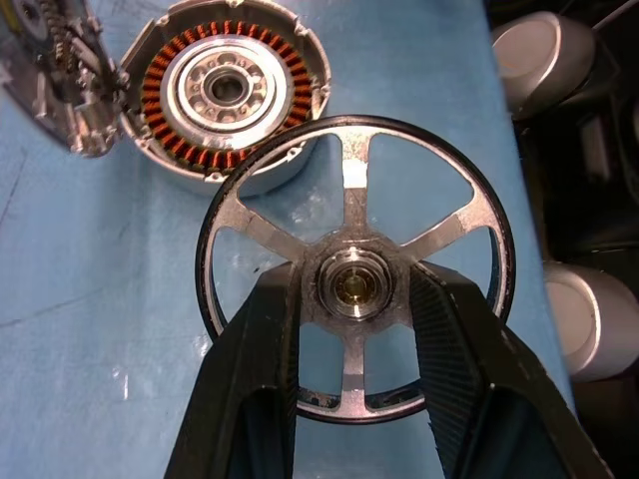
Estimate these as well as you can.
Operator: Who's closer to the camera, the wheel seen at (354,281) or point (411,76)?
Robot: wheel seen at (354,281)
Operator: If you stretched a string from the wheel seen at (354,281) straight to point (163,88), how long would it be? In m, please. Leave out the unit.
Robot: 0.128
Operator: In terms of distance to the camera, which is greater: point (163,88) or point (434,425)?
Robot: point (163,88)
